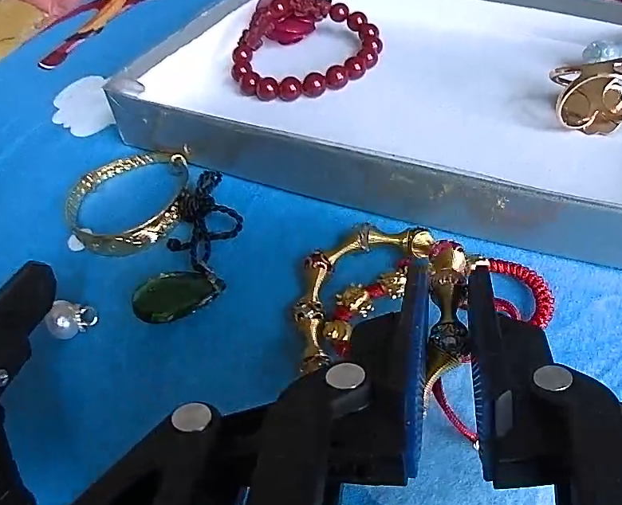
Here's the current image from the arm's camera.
Input: Let me know the depth of the surface at <89, 159>.
[A] 24 cm
[B] 48 cm
[C] 17 cm
[D] 34 cm
Output: A
Input: What's the z-distance of the surface at <234, 213> from the camera?
[A] 18 cm
[B] 12 cm
Output: A
Input: Estimate the extra distance from the camera to the surface at <134, 76> compared with the surface at <279, 161>.
[A] 4 cm
[B] 2 cm
Output: A
Input: From the surface at <89, 159>, how far is the surface at <426, 91>?
[A] 34 cm
[B] 18 cm
Output: B
